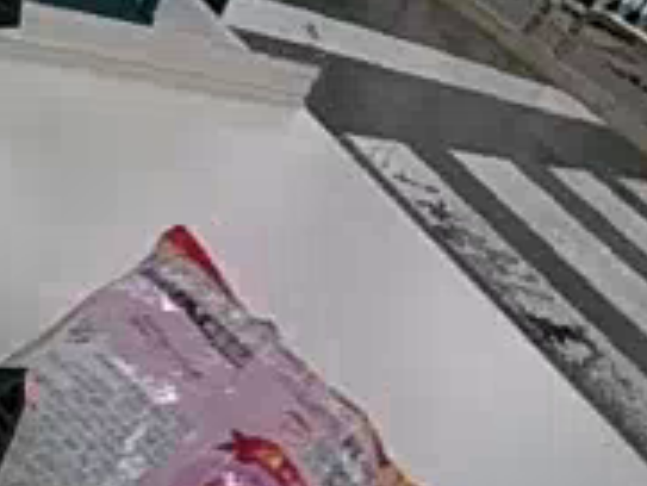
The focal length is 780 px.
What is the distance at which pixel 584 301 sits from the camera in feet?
9.80

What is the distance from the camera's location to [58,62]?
0.61 m

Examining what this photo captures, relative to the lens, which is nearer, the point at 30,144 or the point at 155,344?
the point at 155,344

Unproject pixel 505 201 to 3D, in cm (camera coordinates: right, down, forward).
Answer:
(80.0, -18.6, 345.7)

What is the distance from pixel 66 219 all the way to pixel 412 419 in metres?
0.24

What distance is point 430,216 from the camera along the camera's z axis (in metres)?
2.88

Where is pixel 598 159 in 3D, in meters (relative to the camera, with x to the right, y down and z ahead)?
(1.829, -0.567, 5.220)

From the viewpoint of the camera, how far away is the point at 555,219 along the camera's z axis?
363.3cm

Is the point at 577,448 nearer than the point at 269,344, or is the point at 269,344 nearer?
the point at 269,344

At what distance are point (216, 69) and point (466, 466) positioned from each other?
1.405ft

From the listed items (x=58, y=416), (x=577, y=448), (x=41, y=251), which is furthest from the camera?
(x=577, y=448)

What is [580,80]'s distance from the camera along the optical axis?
6749 millimetres

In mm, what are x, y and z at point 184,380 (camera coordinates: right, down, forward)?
(-50, 49, 279)

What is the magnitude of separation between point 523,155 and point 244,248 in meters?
3.92

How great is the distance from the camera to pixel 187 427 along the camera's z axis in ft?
0.88

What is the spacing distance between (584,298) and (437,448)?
2705 mm

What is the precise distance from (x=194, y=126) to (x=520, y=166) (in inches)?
141.39

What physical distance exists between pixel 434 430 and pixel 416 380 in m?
0.04

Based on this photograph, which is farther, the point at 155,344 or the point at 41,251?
the point at 41,251

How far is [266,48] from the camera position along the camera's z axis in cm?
349.7

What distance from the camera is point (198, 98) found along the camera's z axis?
0.70 meters

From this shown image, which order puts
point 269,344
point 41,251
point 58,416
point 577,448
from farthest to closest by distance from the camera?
point 577,448 > point 41,251 > point 269,344 > point 58,416

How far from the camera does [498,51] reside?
667.1 centimetres
